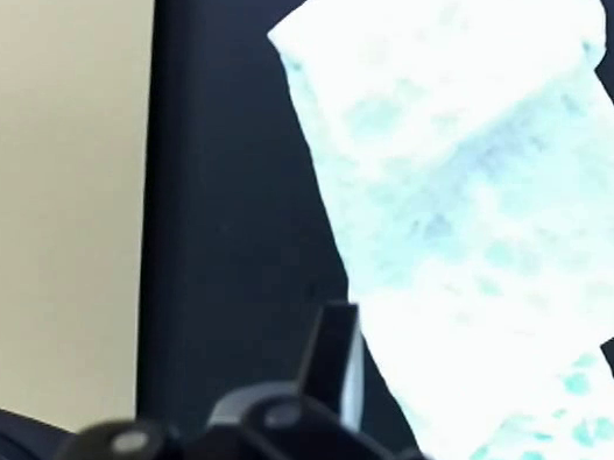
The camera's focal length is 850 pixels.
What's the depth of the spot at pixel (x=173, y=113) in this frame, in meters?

0.413 m

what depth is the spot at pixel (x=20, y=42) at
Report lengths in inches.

16.3 in

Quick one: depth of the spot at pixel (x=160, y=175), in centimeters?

42.9 cm

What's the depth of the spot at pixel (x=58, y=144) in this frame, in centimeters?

43.0 cm

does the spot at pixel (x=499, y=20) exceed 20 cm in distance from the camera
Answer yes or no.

yes

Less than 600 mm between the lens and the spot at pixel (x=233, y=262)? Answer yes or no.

yes

